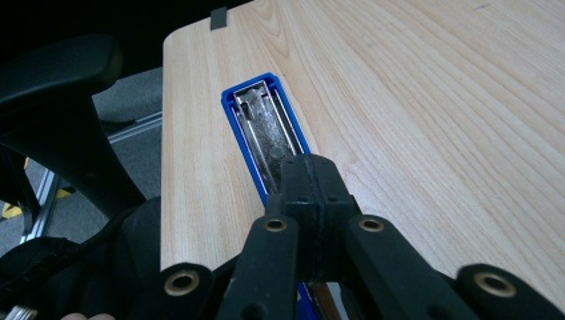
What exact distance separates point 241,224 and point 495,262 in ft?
0.436

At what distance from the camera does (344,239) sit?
0.245 feet

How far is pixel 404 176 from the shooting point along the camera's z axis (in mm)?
173

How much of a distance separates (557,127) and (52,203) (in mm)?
1448

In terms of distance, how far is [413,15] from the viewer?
0.266 meters

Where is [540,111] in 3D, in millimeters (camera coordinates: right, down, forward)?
(160, -30, 178)

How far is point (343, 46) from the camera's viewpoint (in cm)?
26.4

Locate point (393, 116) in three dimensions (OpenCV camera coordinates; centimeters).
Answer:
(7.8, -3.0, 20.2)

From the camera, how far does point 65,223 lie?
1.084m

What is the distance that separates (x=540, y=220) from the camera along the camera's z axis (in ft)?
0.466

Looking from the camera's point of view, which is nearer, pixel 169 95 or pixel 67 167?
pixel 169 95

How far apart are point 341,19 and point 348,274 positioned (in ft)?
0.921

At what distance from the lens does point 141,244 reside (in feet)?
0.881

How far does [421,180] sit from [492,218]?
0.038 meters

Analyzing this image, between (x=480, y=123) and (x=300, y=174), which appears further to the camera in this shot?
(x=480, y=123)

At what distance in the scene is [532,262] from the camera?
0.436 feet

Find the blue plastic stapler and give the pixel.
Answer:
(267, 126)

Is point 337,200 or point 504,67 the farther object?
point 504,67
